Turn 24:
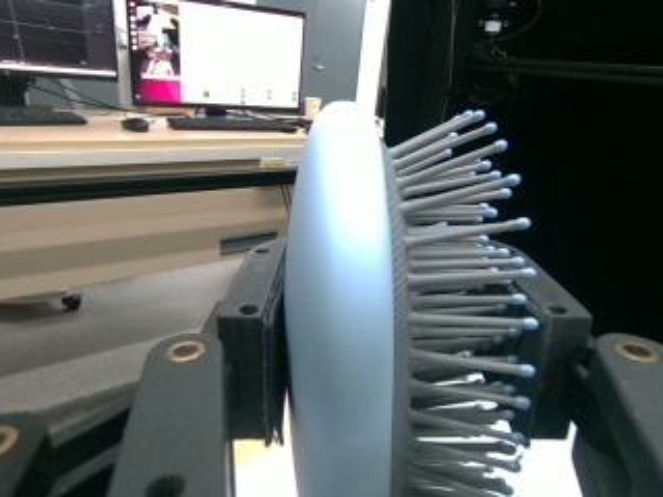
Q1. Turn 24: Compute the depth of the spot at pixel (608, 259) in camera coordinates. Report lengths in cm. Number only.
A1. 116.9

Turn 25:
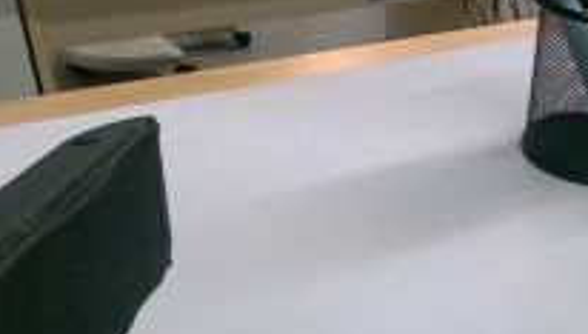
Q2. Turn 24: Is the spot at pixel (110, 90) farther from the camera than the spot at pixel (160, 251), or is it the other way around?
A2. spot at pixel (110, 90)

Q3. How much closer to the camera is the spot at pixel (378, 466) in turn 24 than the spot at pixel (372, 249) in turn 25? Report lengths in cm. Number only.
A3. 22.2

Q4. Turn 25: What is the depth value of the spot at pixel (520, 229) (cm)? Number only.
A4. 29.9

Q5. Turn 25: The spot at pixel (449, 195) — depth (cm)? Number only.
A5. 32.9

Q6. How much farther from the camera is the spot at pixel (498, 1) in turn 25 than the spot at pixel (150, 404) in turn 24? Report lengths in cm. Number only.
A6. 167.6

